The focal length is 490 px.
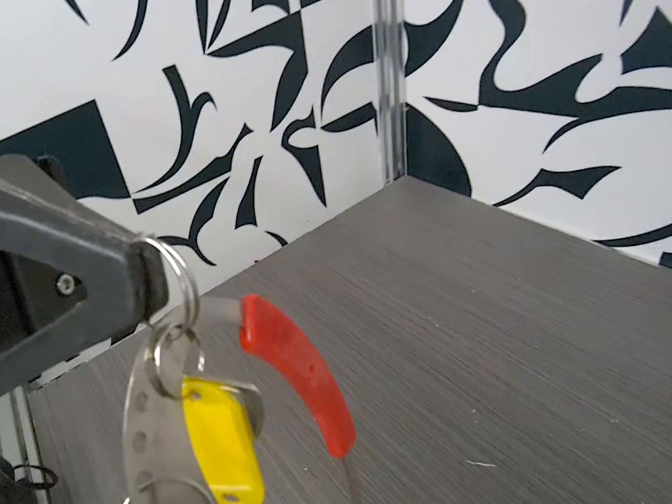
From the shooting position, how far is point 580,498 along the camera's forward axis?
44.2 centimetres

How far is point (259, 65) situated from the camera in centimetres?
74.0

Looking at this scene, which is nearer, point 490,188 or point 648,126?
point 648,126

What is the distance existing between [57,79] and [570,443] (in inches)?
26.05

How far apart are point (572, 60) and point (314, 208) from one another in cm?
40.6

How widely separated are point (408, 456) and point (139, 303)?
42.7 centimetres

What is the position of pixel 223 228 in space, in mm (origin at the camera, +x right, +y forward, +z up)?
(-192, 793, 37)

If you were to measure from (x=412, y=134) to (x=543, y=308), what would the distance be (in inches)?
15.92

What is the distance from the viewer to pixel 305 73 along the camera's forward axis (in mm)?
798

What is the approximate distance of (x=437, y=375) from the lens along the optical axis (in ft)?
1.828

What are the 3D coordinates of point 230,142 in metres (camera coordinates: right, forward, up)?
(-0.169, 0.750, 0.158)

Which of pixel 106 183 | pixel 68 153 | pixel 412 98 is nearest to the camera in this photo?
pixel 68 153

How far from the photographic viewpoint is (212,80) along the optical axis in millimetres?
699

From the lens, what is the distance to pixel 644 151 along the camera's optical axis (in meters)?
0.665

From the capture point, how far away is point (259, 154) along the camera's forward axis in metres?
0.792

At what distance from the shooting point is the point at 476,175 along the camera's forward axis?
85.5 cm

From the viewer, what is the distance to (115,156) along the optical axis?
63.6 cm

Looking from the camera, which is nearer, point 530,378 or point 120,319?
point 120,319

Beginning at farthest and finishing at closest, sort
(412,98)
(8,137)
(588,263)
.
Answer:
(412,98)
(588,263)
(8,137)

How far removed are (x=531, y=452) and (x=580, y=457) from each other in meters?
0.037

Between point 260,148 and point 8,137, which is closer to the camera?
point 8,137

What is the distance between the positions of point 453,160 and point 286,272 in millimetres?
336

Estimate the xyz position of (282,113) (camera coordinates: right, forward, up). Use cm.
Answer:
(-9.4, 79.6, 20.4)
